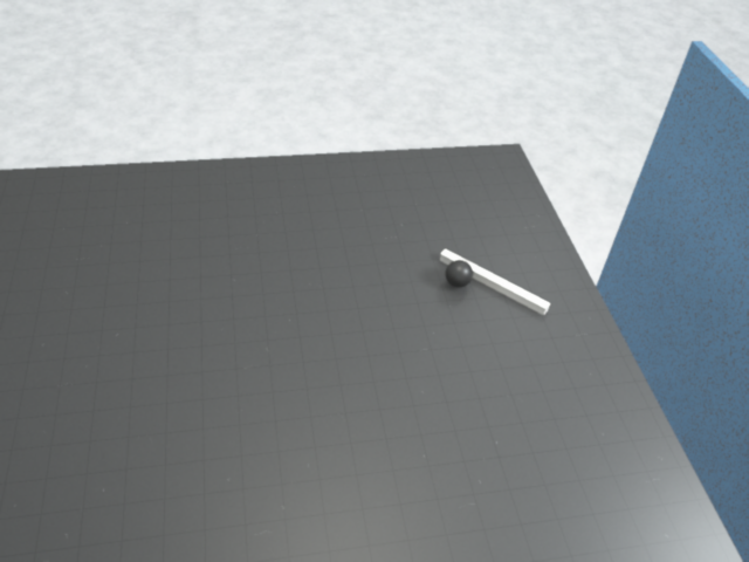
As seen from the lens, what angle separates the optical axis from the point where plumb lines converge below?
45°.
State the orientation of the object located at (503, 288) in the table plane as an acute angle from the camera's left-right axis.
36°.
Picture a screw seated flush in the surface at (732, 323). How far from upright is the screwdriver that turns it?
90°.
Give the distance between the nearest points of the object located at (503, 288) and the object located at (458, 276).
0.6 centimetres.
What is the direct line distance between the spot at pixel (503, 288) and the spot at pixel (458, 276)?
7.6 centimetres.
